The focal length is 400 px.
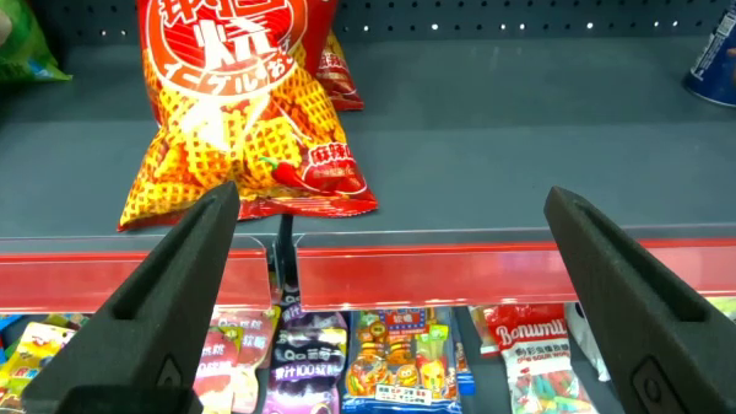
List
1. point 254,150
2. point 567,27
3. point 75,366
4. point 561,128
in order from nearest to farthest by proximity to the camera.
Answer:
point 75,366 → point 254,150 → point 561,128 → point 567,27

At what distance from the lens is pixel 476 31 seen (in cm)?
41.5

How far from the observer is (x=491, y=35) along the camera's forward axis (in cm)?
41.7

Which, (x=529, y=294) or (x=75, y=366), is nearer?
(x=75, y=366)

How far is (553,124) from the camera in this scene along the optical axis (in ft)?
0.966

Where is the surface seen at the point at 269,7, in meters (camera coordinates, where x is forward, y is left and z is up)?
(0.203, 0.050, 0.101)

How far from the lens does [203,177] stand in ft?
0.619

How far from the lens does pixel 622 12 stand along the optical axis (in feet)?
1.357

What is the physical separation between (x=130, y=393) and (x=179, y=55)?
0.581 ft

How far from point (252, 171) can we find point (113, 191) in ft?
0.339

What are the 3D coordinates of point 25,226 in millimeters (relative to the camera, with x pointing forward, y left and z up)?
(210, 183, -10)

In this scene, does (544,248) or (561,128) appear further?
(561,128)

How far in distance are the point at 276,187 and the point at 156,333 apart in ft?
0.413

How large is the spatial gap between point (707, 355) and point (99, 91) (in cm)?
37.2

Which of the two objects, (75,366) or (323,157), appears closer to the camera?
(75,366)

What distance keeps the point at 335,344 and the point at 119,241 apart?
31.2 centimetres

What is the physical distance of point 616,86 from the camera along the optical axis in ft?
1.095

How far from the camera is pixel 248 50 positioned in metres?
0.200

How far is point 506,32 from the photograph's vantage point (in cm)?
41.8

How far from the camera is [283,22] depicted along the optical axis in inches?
7.98

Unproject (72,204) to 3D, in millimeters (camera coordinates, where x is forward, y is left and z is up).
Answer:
(222, 166, 1)

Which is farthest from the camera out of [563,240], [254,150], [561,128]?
[561,128]

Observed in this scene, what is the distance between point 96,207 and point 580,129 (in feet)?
1.049
